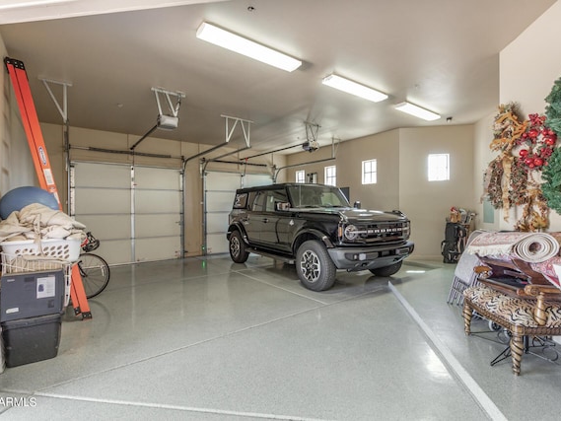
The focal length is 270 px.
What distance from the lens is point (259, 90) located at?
4.43 m

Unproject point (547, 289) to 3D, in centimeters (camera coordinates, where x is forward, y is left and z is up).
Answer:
(193, -192, -57)

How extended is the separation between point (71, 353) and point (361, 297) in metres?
3.41

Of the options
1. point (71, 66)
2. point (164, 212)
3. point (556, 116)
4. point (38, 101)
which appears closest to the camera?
point (556, 116)

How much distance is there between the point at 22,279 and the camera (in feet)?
7.56

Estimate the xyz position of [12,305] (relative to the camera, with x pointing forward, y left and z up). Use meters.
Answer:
(2.25, 2.20, -0.78)

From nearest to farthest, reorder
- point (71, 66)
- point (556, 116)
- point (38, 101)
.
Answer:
1. point (556, 116)
2. point (71, 66)
3. point (38, 101)

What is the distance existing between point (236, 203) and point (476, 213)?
5.62m

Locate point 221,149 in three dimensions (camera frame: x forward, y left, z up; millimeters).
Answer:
(8628, 1871, 1930)

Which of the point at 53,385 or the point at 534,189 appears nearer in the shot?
the point at 53,385

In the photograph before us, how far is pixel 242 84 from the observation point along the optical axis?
421 cm

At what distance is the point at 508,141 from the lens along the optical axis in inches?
115

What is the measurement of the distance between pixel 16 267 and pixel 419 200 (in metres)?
7.29

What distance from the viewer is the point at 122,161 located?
6996 millimetres

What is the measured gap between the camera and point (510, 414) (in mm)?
1629

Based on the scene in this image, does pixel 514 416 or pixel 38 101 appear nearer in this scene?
pixel 514 416

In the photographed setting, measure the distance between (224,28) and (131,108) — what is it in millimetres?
3304

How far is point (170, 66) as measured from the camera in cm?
366

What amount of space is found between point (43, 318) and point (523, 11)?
5.26 metres

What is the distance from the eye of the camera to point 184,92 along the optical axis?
14.9 ft

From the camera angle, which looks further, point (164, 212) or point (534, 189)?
point (164, 212)

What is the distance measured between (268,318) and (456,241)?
494 cm

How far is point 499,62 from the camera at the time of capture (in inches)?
138
